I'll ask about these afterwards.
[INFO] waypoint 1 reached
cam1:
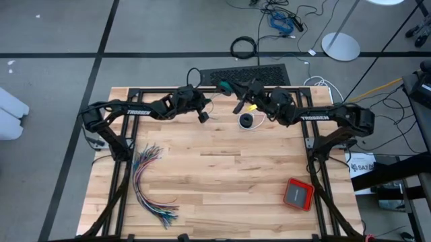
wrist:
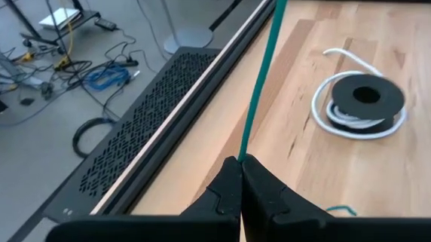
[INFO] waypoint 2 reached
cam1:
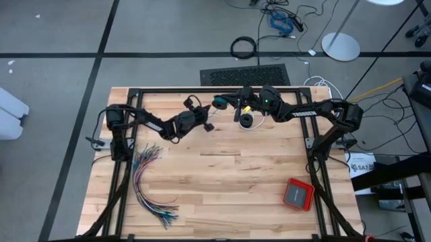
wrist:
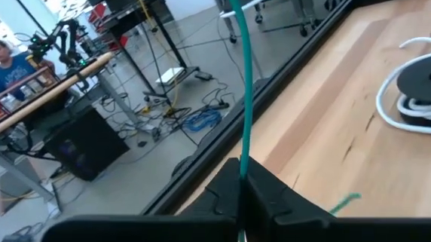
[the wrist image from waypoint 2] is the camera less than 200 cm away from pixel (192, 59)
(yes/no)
no
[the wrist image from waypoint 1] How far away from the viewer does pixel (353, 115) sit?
Maybe 23.9 cm.
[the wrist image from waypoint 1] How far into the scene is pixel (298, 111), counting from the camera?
Close to 29.6 cm.
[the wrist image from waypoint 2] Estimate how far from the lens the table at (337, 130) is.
Estimated at 23.9 cm.
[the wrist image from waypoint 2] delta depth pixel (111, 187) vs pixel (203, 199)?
Estimated 181.6 cm.
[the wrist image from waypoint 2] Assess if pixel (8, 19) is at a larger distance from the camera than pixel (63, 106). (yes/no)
yes
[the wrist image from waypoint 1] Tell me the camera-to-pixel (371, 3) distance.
I'd say 42.4 cm.
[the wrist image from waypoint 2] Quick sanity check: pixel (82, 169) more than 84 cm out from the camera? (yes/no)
yes
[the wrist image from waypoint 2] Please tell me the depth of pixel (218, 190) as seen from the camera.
Roughly 7.0 cm from the viewpoint.
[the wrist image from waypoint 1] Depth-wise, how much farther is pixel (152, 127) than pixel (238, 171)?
Looks like 49.6 cm.
